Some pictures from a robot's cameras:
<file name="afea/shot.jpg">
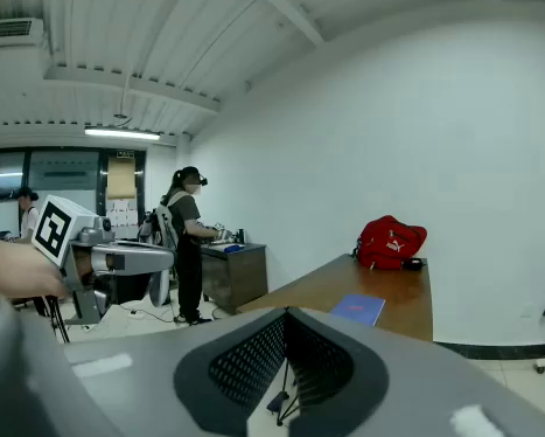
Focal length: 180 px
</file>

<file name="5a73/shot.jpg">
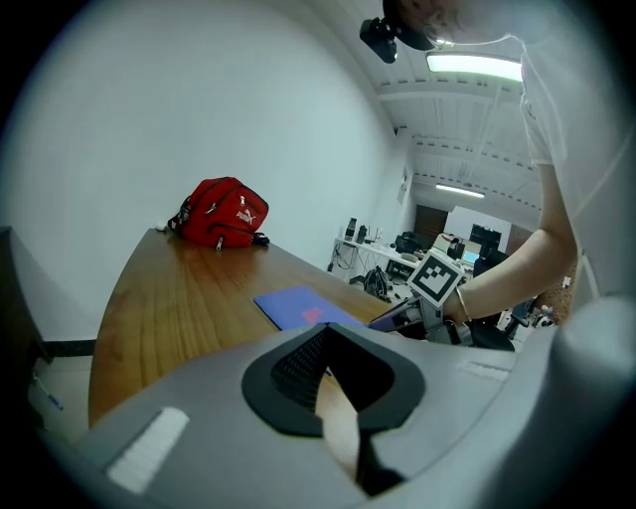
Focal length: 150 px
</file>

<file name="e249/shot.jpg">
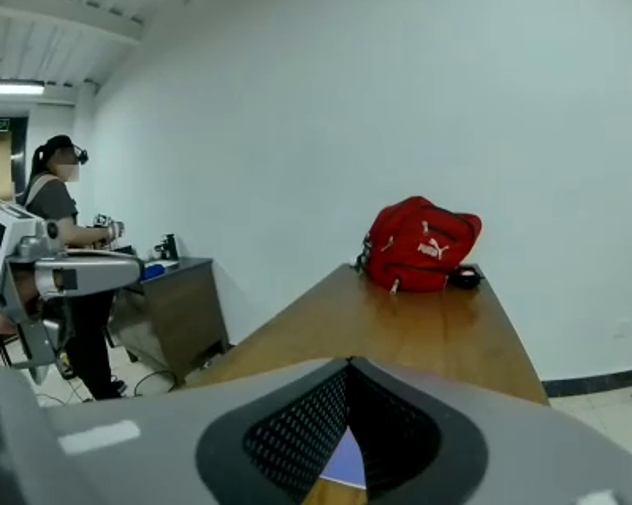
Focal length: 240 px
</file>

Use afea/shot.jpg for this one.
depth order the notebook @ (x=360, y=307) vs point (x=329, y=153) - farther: point (x=329, y=153)
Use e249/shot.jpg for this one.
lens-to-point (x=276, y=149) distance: 3.7 ft
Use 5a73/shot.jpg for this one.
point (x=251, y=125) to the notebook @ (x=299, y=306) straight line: 3.1 ft
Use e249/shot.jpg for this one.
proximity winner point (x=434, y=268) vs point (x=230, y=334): point (x=434, y=268)
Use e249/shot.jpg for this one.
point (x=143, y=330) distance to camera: 4.3 ft
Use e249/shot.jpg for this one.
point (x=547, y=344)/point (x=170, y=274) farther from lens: point (x=170, y=274)
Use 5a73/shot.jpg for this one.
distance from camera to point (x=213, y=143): 1.8 ft
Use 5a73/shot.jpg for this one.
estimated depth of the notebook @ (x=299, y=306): 1.0 ft
